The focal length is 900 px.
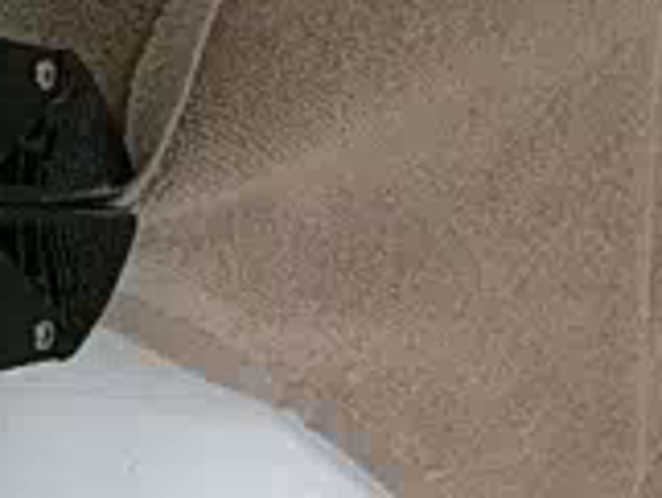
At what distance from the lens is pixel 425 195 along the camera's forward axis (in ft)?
1.011

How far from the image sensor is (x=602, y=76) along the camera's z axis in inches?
12.77

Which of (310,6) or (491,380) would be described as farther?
(491,380)

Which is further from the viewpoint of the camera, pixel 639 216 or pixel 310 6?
pixel 639 216

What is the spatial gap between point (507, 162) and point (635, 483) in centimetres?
15.7

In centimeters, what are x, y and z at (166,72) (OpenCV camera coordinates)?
(-4.5, -4.9, 25.2)

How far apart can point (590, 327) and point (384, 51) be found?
0.140 meters

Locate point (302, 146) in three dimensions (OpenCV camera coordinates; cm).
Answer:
(-0.8, -3.2, 28.0)

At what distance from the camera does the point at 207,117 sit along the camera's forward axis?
26.8 centimetres

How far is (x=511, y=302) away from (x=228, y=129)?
0.420ft

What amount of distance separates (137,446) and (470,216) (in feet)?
0.440

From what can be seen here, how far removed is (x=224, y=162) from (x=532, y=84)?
0.117 meters

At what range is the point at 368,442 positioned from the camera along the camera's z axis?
0.326 meters

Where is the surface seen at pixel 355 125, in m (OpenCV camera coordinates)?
(0.008, -0.040, 0.288)

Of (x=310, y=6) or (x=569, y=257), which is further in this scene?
(x=569, y=257)

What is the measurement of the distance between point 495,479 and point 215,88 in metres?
0.189

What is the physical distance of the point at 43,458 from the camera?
280mm

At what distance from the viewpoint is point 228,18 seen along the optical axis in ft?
0.879

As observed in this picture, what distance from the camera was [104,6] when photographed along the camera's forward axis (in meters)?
0.262

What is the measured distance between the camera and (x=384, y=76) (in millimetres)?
288

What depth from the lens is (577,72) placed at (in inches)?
12.59
